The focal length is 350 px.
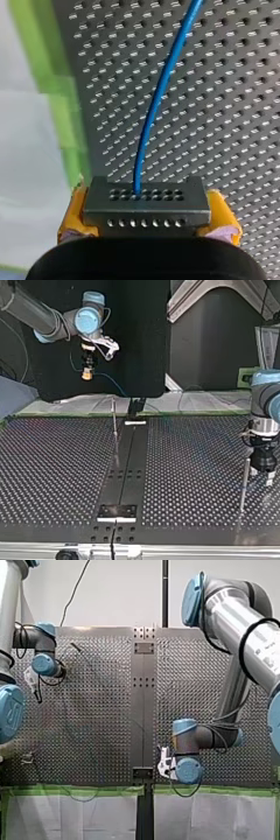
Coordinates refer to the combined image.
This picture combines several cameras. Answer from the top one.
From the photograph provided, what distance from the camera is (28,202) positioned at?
1.977 ft

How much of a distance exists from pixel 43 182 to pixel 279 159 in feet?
1.14

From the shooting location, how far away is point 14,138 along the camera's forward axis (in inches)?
20.12

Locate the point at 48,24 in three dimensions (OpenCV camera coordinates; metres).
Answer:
(-0.098, -0.123, 0.383)

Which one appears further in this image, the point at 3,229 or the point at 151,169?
the point at 3,229

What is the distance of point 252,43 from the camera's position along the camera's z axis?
1.124 ft

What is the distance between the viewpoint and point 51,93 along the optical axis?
0.44 meters

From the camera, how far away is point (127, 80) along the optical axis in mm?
402

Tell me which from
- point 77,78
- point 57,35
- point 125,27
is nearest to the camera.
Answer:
point 125,27

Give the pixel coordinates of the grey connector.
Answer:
(146, 197)

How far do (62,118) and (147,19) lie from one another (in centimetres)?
17.7

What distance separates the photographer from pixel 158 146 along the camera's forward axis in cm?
44.8

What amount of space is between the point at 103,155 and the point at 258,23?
25.5 centimetres

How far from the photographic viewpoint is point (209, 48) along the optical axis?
35.5 cm

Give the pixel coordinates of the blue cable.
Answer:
[160, 91]

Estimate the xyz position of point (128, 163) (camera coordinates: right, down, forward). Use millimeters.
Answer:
(-15, 33, 478)

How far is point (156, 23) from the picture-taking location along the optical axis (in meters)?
0.35

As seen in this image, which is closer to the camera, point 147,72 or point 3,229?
point 147,72

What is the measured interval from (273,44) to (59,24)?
0.22 metres
